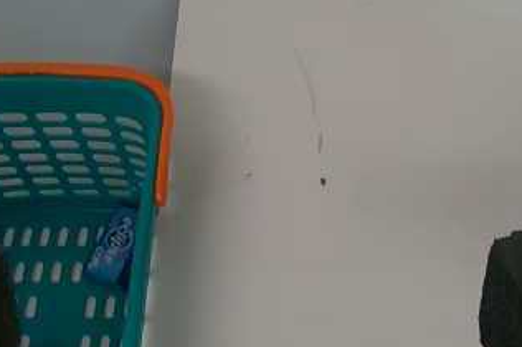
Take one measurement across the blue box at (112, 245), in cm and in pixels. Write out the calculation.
True span ~ 7.6 cm
Opposite edges: (104, 283), (121, 207)
Span in pixels = sqrt((121 - 104)**2 + (283 - 207)**2) = 78 px
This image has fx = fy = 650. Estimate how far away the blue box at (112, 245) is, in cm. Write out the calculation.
Distance from the camera = focal length * true span / span in pixels = 650 * 7.6 / 78 = 63.3 cm
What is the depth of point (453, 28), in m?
0.58
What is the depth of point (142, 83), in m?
0.49
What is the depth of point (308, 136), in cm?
52.7
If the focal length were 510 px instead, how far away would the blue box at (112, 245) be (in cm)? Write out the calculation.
Distance from the camera = focal length * true span / span in pixels = 510 * 7.6 / 78 = 49.7 cm
